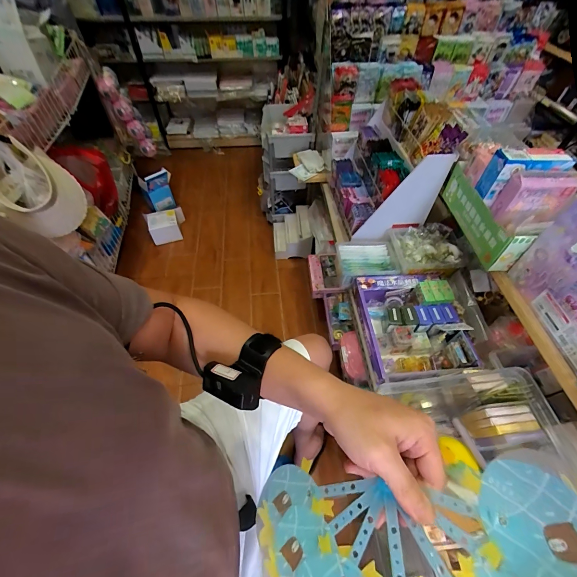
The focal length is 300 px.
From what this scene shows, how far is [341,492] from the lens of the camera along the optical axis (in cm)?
29.5

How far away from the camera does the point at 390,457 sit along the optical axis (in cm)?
24.6

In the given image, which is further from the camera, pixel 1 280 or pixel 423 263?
pixel 423 263

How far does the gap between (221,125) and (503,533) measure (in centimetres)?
229.9

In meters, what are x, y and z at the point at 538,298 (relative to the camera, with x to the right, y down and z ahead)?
(0.495, 0.020, 0.588)

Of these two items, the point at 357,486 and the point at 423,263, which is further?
the point at 423,263

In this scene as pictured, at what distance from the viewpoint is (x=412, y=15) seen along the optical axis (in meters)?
1.024

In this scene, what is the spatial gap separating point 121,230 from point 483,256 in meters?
1.466

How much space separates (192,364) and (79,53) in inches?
55.05

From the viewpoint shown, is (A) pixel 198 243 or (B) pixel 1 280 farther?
(A) pixel 198 243

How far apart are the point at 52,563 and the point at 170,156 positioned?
7.196 feet

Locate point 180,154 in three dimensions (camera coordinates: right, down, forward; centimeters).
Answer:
(-72.1, -89.5, 198.2)

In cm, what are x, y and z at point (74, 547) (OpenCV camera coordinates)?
(-11.4, 13.8, 15.8)

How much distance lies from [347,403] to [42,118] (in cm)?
124.0

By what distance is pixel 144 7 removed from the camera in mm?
1197

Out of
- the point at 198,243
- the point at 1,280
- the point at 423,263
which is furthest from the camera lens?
the point at 198,243

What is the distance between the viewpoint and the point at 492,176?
0.649 metres

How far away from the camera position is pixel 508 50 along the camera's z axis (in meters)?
1.053

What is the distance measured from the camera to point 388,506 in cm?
26.5

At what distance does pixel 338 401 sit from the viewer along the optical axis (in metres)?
0.284

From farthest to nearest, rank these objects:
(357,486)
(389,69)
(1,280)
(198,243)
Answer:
(198,243) → (389,69) → (357,486) → (1,280)

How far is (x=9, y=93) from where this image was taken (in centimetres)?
89.9
